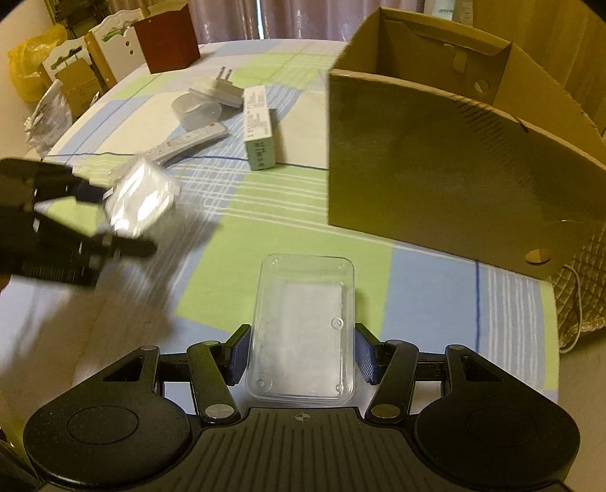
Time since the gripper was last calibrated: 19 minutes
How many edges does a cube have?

Twelve edges

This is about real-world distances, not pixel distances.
Please compute the straight-line distance between pixel (122, 236) and pixel (427, 201). A rough figure will do. Tell me briefly.

approx 207 millimeters

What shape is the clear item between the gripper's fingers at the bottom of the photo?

A rectangle with rounded corners

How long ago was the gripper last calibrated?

The gripper was last calibrated 19 minutes ago.

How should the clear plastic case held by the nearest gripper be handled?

Grip it gently by its sides so the thin plastic doesn't crack or bend.

The green-white carton at (258, 129) or pixel (350, 169), farther from camera? Tell me briefly.

The farther one is the green-white carton at (258, 129).

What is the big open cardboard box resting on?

The table with the checked cloth

